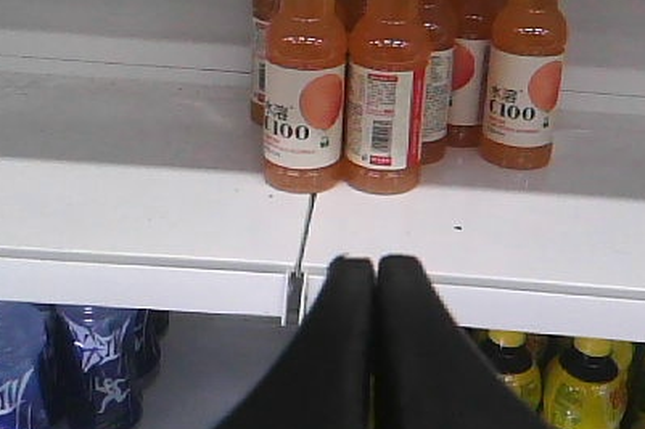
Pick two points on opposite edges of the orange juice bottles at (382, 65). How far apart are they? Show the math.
Physical span ≈ 5.7 cm
Opposite edges: (350, 64), (425, 67)
Span in the image = √((425 - 350)² + (67 - 64)²) = 75 px
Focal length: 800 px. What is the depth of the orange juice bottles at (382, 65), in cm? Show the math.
Distance from the camera = focal length · physical span / span in the image = 800 · 5.7 / 75 = 60.8 cm
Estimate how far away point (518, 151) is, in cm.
68.8
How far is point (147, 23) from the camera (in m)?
0.825
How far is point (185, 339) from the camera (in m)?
0.906
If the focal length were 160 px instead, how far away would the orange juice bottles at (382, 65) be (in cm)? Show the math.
Distance from the camera = focal length · physical span / span in the image = 160 · 5.7 / 75 = 12.2 cm
